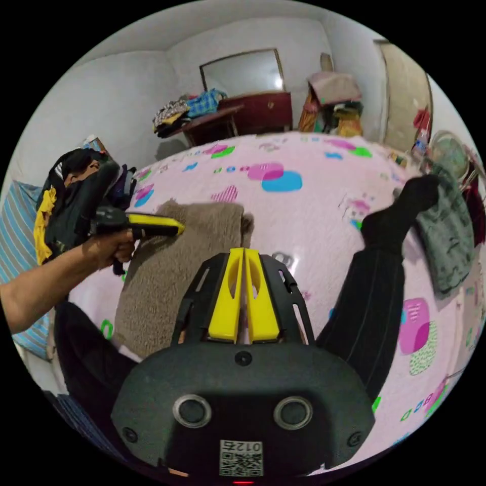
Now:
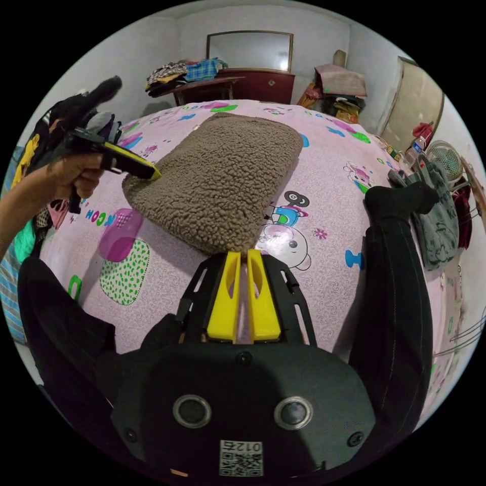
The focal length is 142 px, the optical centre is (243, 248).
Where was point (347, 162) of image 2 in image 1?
[344, 195]
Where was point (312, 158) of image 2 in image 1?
[304, 202]
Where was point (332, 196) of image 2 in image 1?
[322, 247]
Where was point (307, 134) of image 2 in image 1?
[301, 171]
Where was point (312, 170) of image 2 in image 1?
[303, 219]
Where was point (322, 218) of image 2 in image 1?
[308, 277]
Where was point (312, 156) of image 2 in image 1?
[305, 199]
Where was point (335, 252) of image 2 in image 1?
[318, 311]
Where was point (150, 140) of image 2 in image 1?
[162, 192]
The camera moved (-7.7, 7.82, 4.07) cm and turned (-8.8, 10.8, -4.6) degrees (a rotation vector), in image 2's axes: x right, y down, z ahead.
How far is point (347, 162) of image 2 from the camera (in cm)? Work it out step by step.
Match in image 1: (344, 195)
Lens distortion: too large to triangulate
Estimated depth ≈ 31.9 cm
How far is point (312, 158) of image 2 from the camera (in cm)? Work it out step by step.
Match in image 1: (304, 202)
Lens distortion: too large to triangulate
Estimated depth ≈ 31.3 cm
